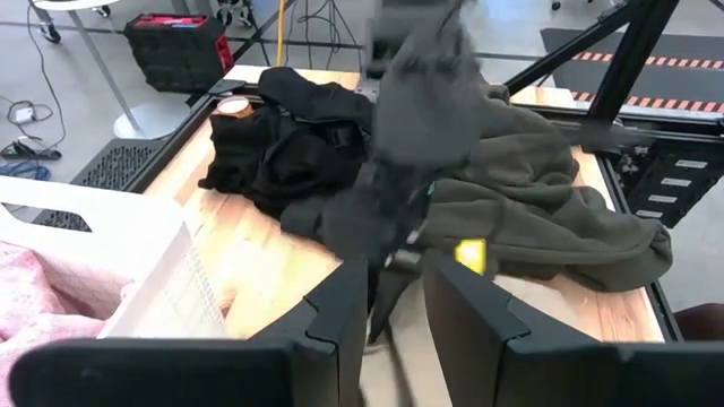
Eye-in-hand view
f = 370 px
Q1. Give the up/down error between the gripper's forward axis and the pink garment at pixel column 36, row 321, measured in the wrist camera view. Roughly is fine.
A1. down by 95 mm

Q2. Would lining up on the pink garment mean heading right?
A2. no

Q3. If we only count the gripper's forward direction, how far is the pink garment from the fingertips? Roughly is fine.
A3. 99 mm

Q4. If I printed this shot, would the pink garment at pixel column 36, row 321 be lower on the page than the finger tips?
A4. yes

